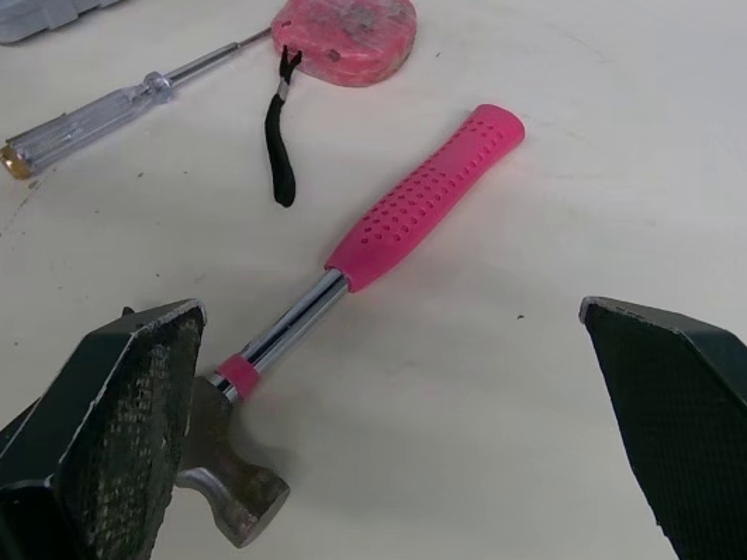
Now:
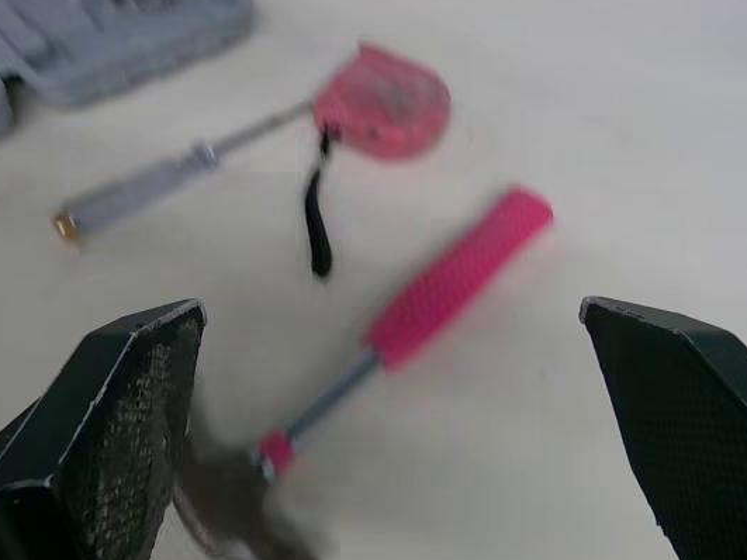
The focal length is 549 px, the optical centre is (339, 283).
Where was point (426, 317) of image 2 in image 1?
[393, 235]
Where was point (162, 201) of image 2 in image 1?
[115, 133]
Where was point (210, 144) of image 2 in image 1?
[164, 73]
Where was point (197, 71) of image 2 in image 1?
[149, 0]
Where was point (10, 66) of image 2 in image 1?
out of view
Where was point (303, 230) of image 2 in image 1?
[264, 156]
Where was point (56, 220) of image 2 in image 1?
[3, 155]
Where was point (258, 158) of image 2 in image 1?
[215, 86]
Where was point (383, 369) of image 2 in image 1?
[349, 292]
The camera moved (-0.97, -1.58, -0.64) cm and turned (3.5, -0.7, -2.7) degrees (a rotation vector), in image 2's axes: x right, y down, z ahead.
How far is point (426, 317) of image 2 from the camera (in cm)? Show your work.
In image 1: (393, 235)
Lens distortion: small
Without the rotation = (393, 235) rotated by (-3.5, 0.7, 2.7) degrees = (401, 271)
Disparity in y = 271 - 317 = -46 px
Pixels from centre = 271 - 283 = -12 px
Depth = (focal length * move down - pixels from centre * move ahead) / disparity = (549 * (-1.58) - (-12) * (-0.64)) / (-46) = (-867.42 - 7.68) / (-46) = -875.1 / (-46) = 19.0 cm
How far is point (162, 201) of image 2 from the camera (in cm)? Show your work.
In image 1: (115, 133)
Lens distortion: small
Without the rotation = (115, 133) rotated by (-3.5, 0.7, 2.7) degrees = (132, 159)
Disparity in y = 159 - 201 = -42 px
Pixels from centre = 159 - 283 = -124 px
Depth = (focal length * move down - pixels from centre * move ahead) / disparity = (549 * (-1.58) - (-124) * (-0.64)) / (-42) = (-867.42 - 79.36) / (-42) = -946.78 / (-42) = 22.5 cm
